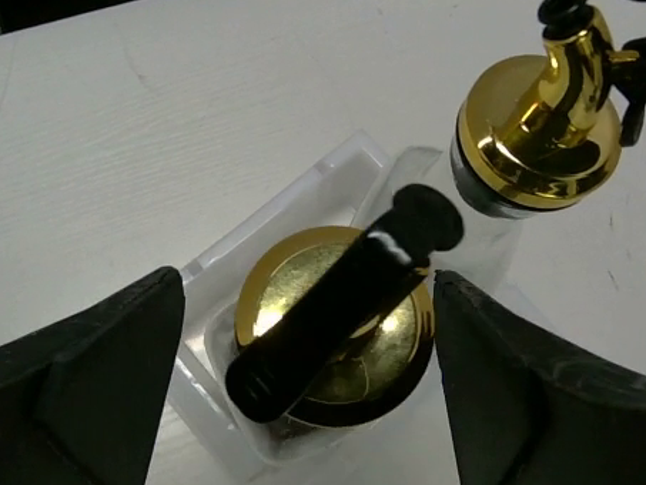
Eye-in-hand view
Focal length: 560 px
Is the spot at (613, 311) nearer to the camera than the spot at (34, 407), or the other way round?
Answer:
spot at (34, 407)
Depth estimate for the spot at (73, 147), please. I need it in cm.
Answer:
38.2
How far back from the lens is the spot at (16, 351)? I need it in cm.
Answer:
9.1
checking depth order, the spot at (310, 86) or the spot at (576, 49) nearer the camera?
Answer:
spot at (576, 49)
